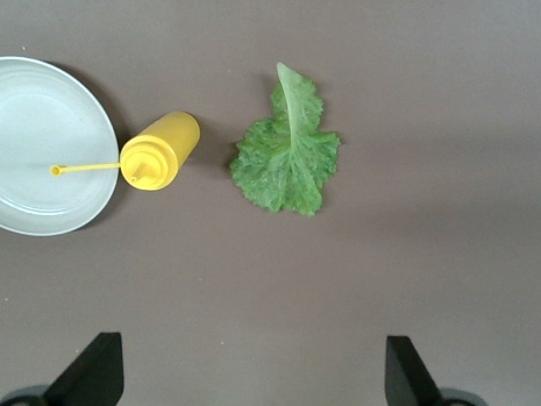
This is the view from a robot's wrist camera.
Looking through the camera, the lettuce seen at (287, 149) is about 19.2 in away.
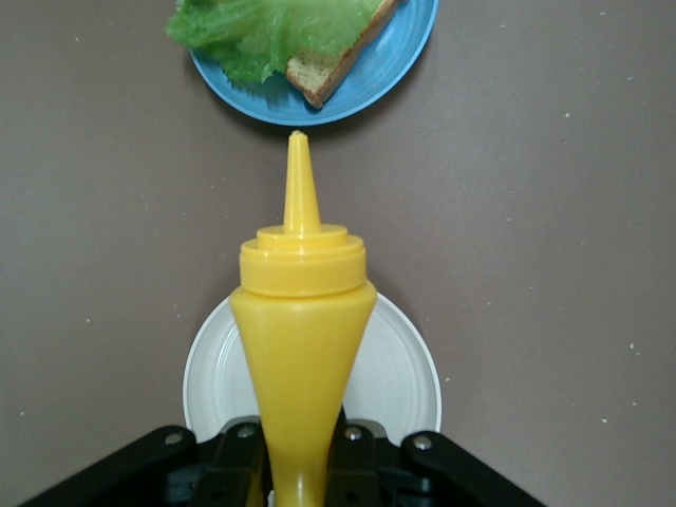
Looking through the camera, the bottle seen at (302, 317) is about 4.1 in away.
